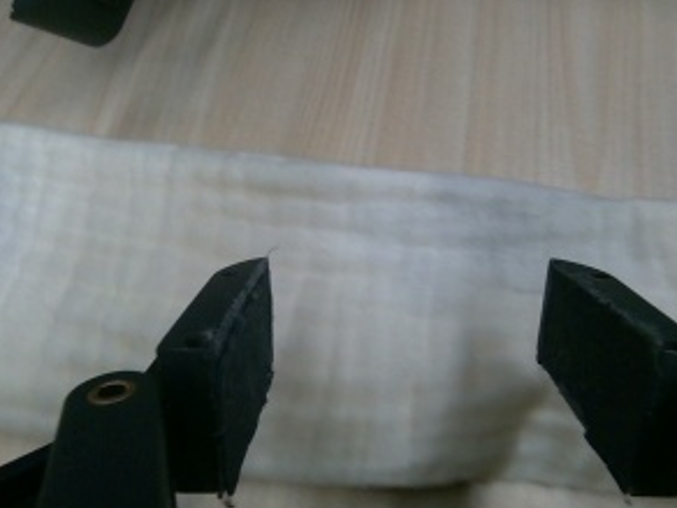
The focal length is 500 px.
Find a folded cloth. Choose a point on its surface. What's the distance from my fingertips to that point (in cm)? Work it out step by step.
Where the fingertips would meet: pixel (409, 293), depth ≈ 11.2 cm
Folded cloth: pixel (337, 323), depth ≈ 13.6 cm
Forward = object depth − fingertip depth = 13.6 − 11.2 = 2.4 cm
Right of the fingertips ≈ -1.7 cm
Down from the fingertips ≈ 1.0 cm
Straight-line distance = √(forward² + right² + down²) = √(2.4² + (-1.7)² + 1.0²) = 3.1 cm
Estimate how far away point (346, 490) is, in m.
0.12
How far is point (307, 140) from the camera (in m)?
0.16
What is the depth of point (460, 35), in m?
0.18
